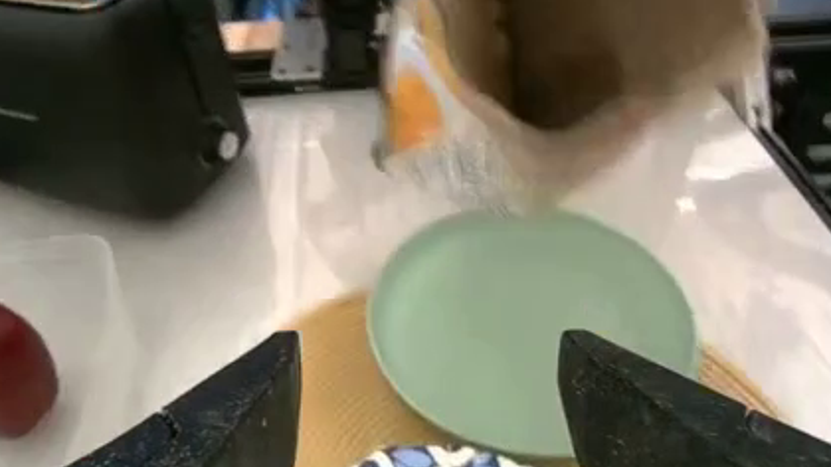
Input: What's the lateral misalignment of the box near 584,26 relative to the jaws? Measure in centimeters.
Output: Compared with the fingertips, the box near 584,26 sits off to the side by 2.5 centimeters right.
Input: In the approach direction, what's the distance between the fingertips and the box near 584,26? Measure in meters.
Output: The forward offset of the box near 584,26 from the gripper's fingertips along the approach axis is 0.016 meters.
